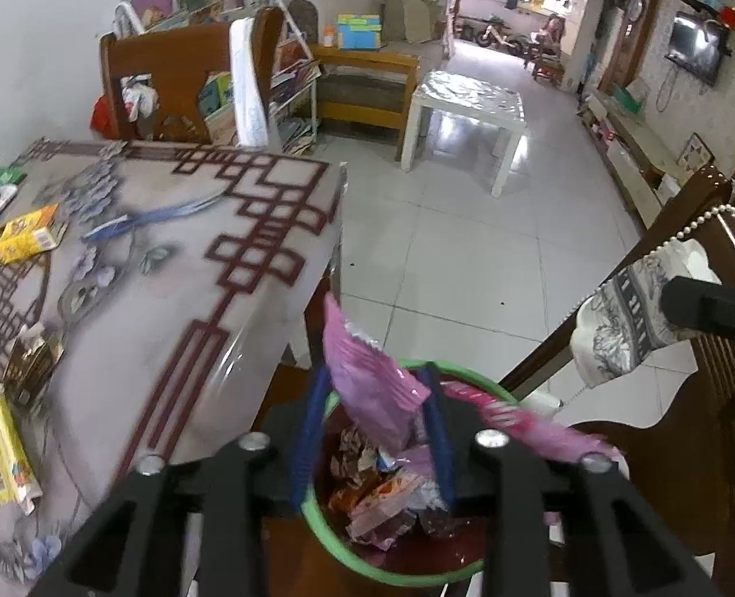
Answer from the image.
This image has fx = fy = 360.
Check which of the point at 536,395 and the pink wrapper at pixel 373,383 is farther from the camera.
The point at 536,395
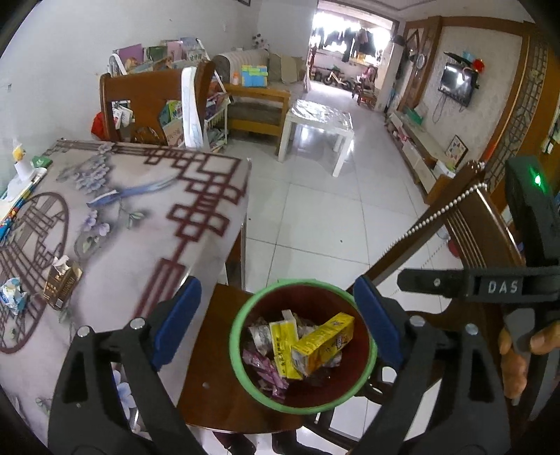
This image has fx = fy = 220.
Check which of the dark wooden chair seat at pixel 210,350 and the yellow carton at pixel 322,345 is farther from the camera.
The dark wooden chair seat
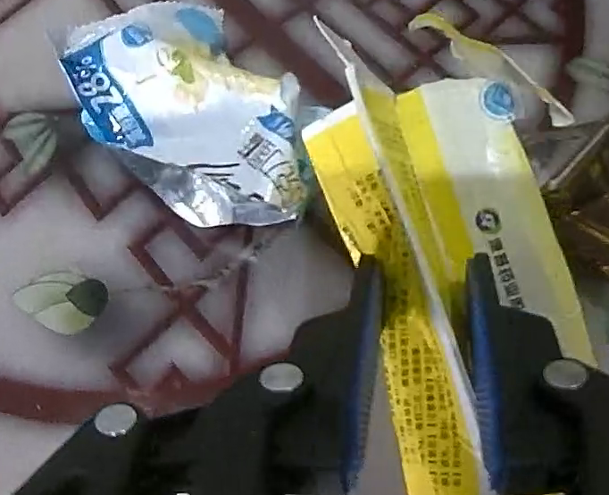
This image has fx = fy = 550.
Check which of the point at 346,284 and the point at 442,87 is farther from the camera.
The point at 346,284
